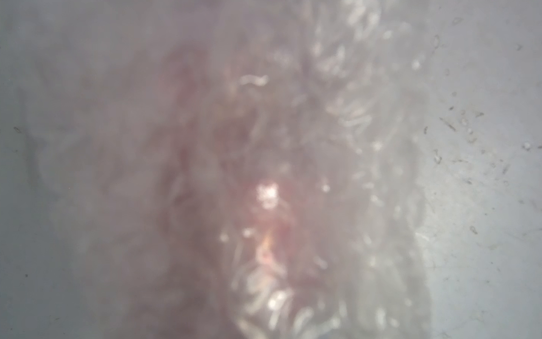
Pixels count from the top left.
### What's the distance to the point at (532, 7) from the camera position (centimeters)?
Roughly 10.3 centimeters from the viewpoint.

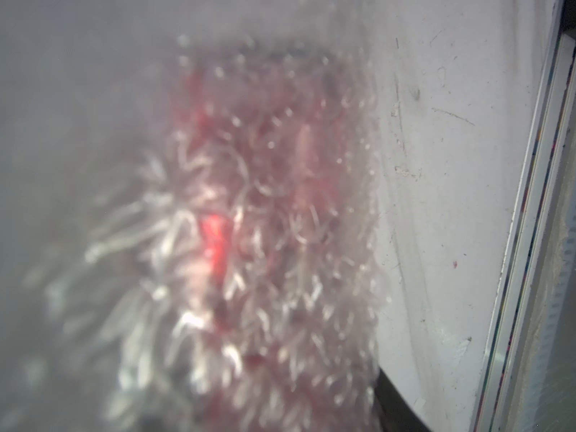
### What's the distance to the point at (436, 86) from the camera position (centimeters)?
Roughly 13.9 centimeters from the viewpoint.

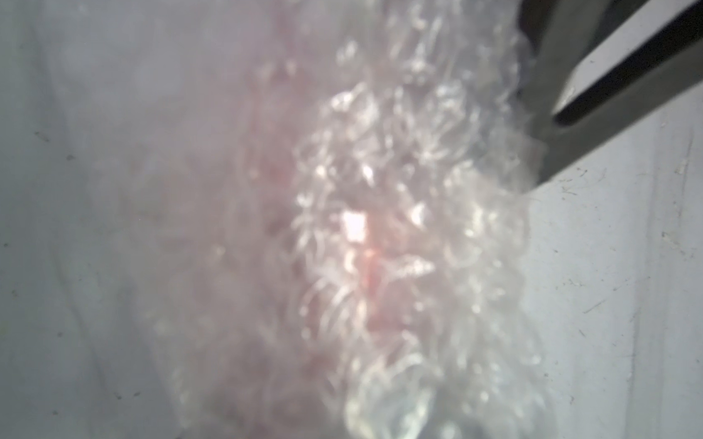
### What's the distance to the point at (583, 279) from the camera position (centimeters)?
Roughly 13.1 centimeters from the viewpoint.

